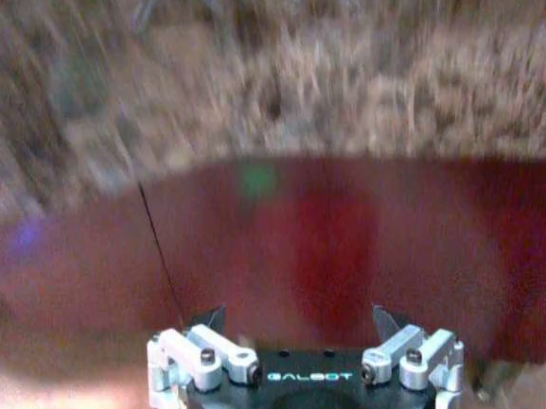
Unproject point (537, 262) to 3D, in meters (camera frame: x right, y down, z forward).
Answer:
(0.406, 0.067, 0.454)

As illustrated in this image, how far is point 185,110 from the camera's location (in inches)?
14.88

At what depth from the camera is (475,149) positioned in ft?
1.292

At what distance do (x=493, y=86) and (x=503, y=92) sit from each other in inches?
0.56

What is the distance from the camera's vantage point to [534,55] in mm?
332

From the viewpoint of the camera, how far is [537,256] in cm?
44.9

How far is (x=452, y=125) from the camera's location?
38.2 centimetres

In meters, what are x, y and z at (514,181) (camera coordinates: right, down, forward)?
(0.326, -0.023, 0.402)

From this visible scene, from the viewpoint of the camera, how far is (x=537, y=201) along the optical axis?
0.412m

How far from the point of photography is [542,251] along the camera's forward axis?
44.6 cm

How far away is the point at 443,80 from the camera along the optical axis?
35.6 cm

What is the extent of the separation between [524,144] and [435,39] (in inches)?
6.66

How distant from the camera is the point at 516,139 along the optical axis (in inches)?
15.00

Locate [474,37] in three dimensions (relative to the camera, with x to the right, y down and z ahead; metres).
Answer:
(0.222, -0.138, 0.332)
